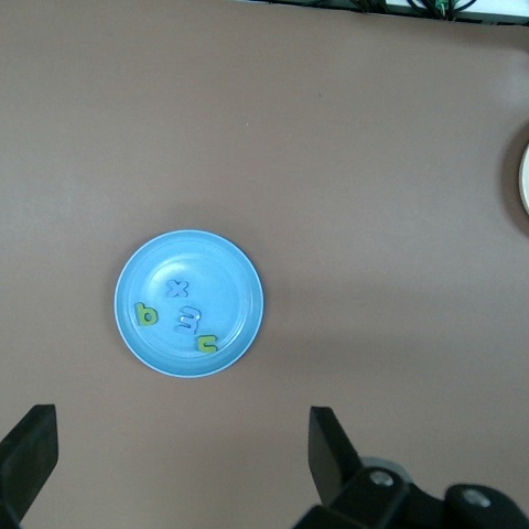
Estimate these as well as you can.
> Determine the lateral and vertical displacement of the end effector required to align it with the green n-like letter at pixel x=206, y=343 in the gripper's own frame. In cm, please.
Right: 0.5 cm, down: 7.8 cm.
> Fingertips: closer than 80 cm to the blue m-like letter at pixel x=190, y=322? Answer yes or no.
Yes.
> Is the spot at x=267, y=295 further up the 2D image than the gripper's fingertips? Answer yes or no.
Yes.
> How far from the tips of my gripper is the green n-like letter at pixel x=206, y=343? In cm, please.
About 43.1 cm.
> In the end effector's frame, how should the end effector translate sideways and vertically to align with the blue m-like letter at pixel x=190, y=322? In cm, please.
Left: 1.7 cm, down: 4.9 cm.
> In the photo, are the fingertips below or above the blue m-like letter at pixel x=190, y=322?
Below.
